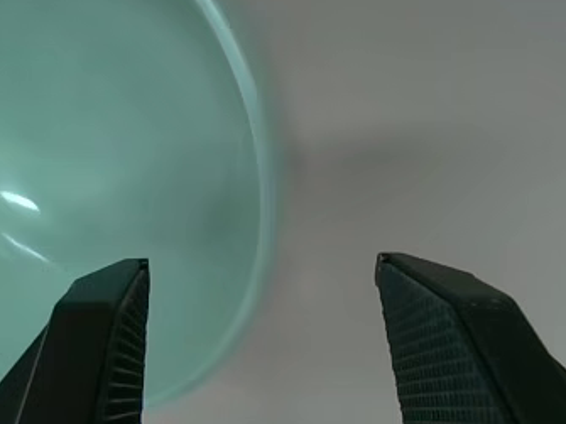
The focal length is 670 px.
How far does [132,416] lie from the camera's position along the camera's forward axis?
0.259ft

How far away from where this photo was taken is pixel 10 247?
0.190 metres

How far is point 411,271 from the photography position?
0.094m

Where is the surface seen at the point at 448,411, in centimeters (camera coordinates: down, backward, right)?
(2.3, -7.8, 1.9)

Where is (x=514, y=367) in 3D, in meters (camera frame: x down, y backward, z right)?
(0.016, -0.071, 0.023)

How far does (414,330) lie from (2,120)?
0.141m

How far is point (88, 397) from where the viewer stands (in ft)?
0.211

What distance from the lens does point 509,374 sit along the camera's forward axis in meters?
0.070

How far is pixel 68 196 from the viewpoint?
18.7 cm

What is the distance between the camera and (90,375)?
66 millimetres

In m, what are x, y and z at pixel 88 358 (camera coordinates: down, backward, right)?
(0.016, -0.068, -0.020)

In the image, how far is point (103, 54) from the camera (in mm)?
170

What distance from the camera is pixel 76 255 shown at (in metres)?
0.191
